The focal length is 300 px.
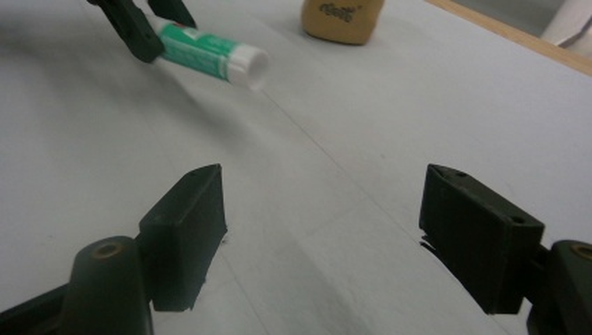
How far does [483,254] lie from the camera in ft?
0.24

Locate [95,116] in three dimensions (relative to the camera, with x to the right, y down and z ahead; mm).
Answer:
(-145, -37, 219)

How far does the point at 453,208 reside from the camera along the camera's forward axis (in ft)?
0.27

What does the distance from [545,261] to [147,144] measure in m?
0.21

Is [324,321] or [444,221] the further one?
[324,321]

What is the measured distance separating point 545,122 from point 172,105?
1.002 ft

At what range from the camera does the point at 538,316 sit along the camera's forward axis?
0.215 ft

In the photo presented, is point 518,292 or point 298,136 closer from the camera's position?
point 518,292

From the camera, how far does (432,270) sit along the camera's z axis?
161 millimetres

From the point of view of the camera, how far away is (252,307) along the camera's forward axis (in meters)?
0.14

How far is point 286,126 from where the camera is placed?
0.742 ft

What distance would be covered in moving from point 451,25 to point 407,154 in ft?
0.82

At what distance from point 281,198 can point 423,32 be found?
288 millimetres

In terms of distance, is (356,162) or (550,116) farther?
(550,116)

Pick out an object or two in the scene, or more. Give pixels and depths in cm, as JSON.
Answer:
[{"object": "glue stick", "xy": [210, 55], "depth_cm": 18.0}, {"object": "tan holder", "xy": [341, 18], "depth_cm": 29.4}]

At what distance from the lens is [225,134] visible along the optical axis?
0.708ft

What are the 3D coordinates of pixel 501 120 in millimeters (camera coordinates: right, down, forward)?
(172, -39, 251)

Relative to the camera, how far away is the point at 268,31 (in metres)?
0.33
